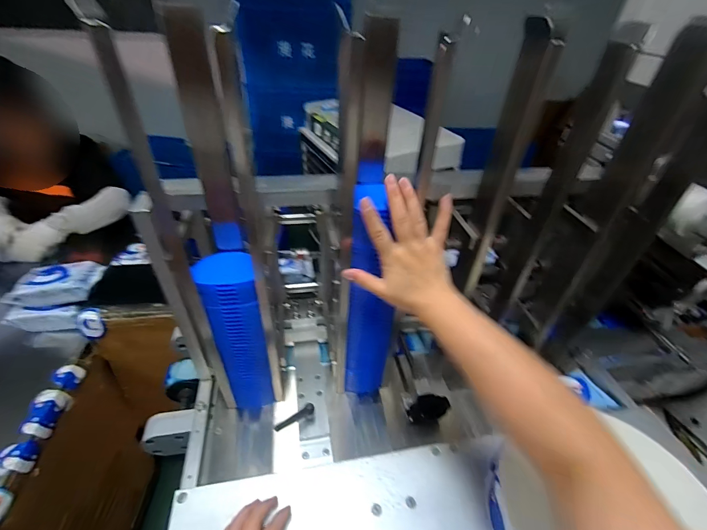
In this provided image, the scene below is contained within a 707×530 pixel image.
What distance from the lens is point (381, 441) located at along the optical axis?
1.889 feet

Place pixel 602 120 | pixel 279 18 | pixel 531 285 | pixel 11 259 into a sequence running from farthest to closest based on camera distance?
pixel 279 18 → pixel 11 259 → pixel 531 285 → pixel 602 120

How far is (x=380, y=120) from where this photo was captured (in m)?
0.419

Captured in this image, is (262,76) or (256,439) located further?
(262,76)

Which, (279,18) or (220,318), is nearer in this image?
(220,318)

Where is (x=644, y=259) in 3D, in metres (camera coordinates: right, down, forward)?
(0.571, -0.011, 0.660)

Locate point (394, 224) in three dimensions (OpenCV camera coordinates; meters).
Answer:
(0.048, -0.047, 0.397)

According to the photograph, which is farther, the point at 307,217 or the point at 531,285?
the point at 531,285

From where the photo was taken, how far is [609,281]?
0.606 m

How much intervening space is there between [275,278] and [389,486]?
382 millimetres

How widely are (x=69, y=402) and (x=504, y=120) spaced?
3.598ft

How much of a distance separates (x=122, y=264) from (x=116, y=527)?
0.771 meters

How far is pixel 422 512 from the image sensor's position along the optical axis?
46.4 centimetres

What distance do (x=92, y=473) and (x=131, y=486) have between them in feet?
0.547

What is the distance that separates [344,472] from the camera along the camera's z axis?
50.1 cm

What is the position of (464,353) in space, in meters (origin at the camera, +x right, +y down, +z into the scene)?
(0.125, 0.100, 0.381)

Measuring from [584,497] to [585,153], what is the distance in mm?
371

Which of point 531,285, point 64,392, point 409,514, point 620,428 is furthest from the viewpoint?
point 64,392

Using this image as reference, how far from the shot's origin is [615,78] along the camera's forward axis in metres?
0.370

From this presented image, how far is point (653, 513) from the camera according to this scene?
245 millimetres

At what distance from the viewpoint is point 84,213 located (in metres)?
1.143

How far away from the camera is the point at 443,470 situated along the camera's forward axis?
500mm

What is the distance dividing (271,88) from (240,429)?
236.3 centimetres
